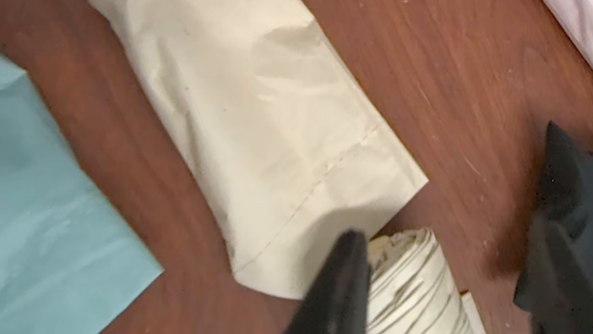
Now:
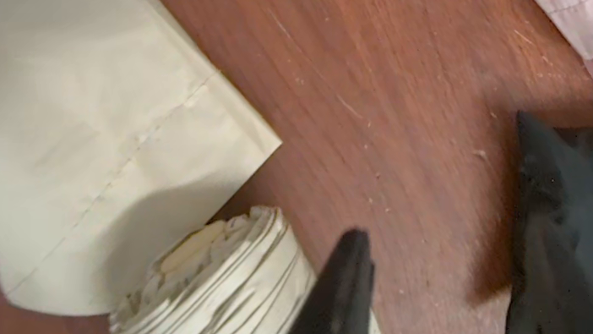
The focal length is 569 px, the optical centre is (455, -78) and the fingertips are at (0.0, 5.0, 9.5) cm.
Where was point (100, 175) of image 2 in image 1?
[300, 190]
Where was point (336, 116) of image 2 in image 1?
[461, 169]
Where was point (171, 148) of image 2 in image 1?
[349, 176]
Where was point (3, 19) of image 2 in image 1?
[253, 65]
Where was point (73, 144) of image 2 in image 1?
[286, 163]
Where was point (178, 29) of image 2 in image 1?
[358, 86]
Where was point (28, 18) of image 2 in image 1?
[266, 67]
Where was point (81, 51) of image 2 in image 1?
[295, 94]
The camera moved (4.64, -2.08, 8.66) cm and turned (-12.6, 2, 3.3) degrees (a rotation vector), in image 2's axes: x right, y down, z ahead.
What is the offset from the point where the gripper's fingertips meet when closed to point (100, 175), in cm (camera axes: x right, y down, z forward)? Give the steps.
In image 1: (300, 190)
Lens distortion: small
With the camera's turn undone = (300, 190) rotated by (12.6, -2, -3.3) degrees = (302, 59)
Disparity in x = 302 - 100 = 202 px
Pixels from centre = 302 - 455 = -153 px
Depth = (focal length · move right - pixels from centre · move ahead) / disparity = (569 · 4.64 - (-153) · 8.66) / 202 = (2640.16 - (-1324.98)) / 202 = 3965.14 / 202 = 19.6 cm
Right of the camera ≈ -12.3 cm
Down from the camera ≈ 8.1 cm
Offset = (right, down, depth) - fingertips = (-12.3, 8.1, 19.6) - (0.0, 5.0, 9.5) = (-12.3, 3.1, 10.1) cm
Between the fingers? no
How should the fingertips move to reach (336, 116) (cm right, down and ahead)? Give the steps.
In image 1: (461, 169)
Lens distortion: small
With the camera's turn undone = (461, 169) rotated by (12.6, -2, -3.3) degrees = (451, 31)
Disparity in x = 451 - 336 = 115 px
Pixels from centre = 451 - 455 = -4 px
Depth = (focal length · move right - pixels from centre · move ahead) / disparity = (569 · 4.64 - (-4) · 8.66) / 115 = (2640.16 - (-34.64)) / 115 = 2674.8 / 115 = 23.3 cm
Right of the camera ≈ -4.8 cm
Down from the camera ≈ 7.4 cm
Offset = (right, down, depth) - fingertips = (-4.8, 7.4, 23.3) - (0.0, 5.0, 9.5) = (-4.8, 2.4, 13.8) cm
Between the fingers? no
